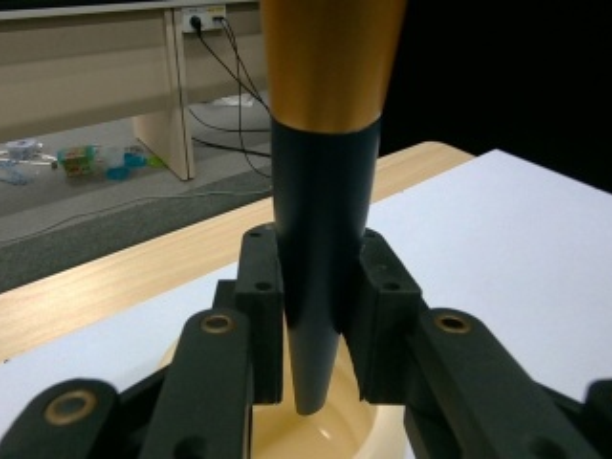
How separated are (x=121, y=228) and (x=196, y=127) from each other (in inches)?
36.90

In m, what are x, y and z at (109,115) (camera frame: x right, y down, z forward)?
(-0.711, -0.413, 1.452)

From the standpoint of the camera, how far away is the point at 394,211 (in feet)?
1.463

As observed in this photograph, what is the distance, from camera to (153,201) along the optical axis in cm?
164.3

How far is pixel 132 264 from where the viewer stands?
1.245ft

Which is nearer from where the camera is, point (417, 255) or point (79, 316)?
point (79, 316)

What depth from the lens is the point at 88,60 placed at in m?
1.307

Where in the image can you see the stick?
(320, 240)

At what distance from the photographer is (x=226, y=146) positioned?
6.822ft

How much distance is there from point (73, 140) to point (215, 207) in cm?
94.3

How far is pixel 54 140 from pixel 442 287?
2195mm

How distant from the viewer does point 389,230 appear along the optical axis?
417 millimetres

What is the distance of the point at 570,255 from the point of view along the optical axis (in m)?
0.406

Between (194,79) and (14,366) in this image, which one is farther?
(194,79)

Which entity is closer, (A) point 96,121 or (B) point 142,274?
(B) point 142,274

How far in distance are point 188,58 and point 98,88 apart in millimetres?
348

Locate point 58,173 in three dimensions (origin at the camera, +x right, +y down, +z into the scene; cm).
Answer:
(-109.9, -25.1, 175.8)

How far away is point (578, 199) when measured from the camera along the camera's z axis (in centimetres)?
49.1
